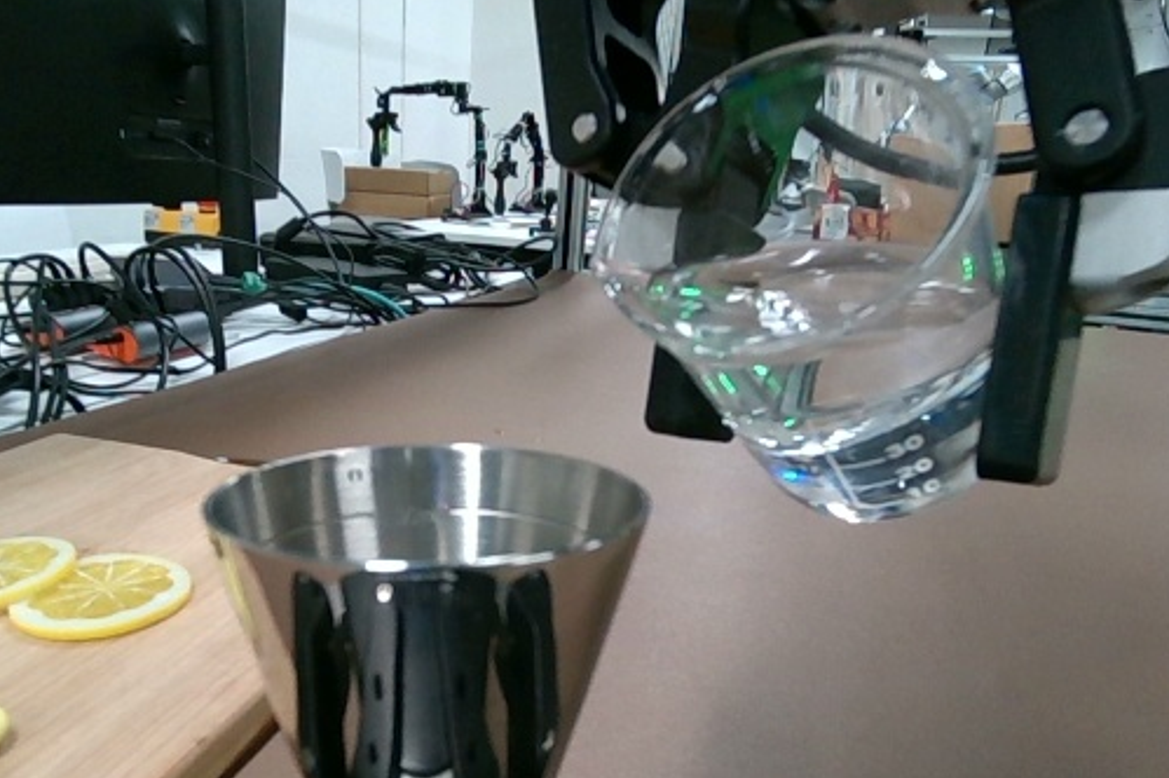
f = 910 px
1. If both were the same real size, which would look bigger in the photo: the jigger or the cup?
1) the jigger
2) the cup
1
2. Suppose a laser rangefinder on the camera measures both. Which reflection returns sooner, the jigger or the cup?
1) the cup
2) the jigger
2
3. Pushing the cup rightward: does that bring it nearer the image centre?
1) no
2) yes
1
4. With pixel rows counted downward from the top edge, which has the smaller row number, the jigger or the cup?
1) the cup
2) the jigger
1
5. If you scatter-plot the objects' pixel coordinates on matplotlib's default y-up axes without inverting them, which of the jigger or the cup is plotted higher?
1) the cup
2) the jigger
2
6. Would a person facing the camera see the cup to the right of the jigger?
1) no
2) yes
1
